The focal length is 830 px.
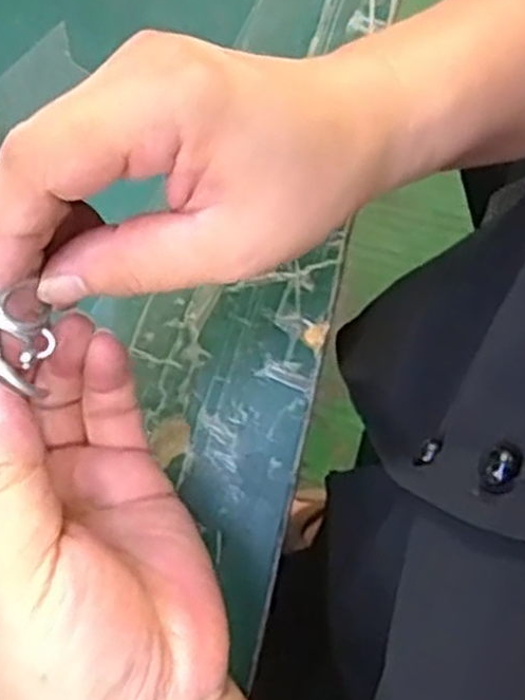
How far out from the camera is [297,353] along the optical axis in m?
0.32

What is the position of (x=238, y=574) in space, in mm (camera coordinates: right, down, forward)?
(-9, 79, 309)

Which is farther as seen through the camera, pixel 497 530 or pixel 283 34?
pixel 283 34

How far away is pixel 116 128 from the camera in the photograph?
18.9 centimetres

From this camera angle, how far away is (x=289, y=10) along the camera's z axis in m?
0.35

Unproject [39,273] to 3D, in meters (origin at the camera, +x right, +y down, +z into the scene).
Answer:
(-0.062, -0.022, 0.228)

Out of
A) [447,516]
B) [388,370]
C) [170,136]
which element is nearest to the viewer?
[170,136]

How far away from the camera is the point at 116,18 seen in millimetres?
354

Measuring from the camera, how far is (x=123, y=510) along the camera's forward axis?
252 mm

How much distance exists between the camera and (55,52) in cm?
35.2

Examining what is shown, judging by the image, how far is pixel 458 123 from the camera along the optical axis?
9.41 inches

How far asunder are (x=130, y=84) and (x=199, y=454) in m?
0.16

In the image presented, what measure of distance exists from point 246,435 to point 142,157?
146mm

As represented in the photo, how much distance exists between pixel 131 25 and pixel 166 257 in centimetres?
18.4

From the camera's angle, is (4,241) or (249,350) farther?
(249,350)

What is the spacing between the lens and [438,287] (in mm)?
348

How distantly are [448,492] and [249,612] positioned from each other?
11.2cm

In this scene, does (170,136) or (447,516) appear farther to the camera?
(447,516)

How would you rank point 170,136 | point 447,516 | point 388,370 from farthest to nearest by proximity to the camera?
1. point 388,370
2. point 447,516
3. point 170,136

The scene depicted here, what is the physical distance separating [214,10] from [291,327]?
148mm

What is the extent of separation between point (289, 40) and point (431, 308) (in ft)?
0.43

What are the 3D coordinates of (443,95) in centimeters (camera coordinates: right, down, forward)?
(5.2, -7.4, 23.4)

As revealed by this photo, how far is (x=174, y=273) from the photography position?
219mm
